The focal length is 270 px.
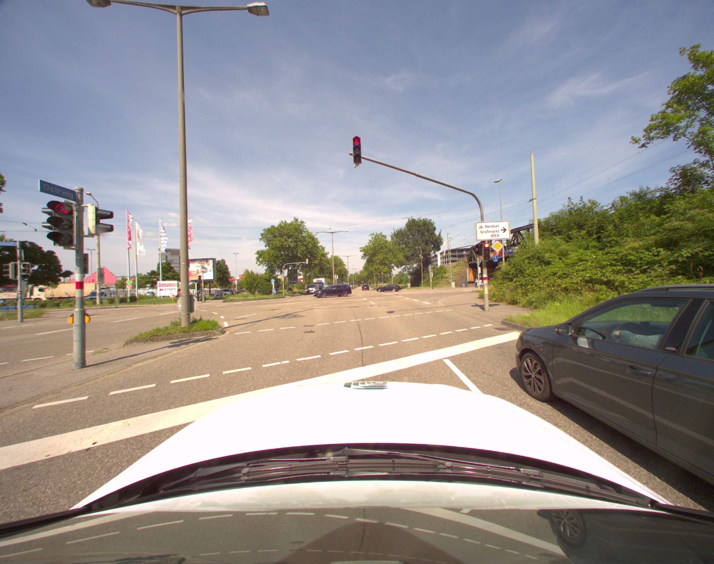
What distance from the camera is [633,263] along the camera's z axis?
9746mm

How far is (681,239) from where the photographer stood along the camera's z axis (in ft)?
29.7

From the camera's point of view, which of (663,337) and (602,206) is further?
(602,206)

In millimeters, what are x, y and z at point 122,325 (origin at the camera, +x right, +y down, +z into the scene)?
(-10530, 1946, 11734)

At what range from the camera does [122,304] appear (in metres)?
26.8

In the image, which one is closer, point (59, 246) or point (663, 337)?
point (663, 337)

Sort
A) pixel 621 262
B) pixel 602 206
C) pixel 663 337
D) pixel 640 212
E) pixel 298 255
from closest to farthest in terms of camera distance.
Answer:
pixel 663 337, pixel 621 262, pixel 640 212, pixel 602 206, pixel 298 255

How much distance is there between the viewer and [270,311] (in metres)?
15.0

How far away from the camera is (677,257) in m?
7.80

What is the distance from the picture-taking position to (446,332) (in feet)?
25.0

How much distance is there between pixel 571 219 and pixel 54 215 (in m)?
24.4

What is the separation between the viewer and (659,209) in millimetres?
13950

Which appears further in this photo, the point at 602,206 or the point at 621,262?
the point at 602,206

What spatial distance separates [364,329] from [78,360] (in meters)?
6.71

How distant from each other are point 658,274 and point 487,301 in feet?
27.0

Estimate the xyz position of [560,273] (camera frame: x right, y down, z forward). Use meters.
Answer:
(8.85, -0.31, 11.91)

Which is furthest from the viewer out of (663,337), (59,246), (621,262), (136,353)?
(621,262)

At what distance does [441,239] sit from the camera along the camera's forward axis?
222 feet

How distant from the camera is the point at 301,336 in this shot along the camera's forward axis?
7.64 metres

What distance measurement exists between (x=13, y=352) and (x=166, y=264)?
6058cm

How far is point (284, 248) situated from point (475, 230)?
38896mm

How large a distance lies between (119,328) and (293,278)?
42.3 m

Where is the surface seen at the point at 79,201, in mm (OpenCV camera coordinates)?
(-5467, -1506, 5173)
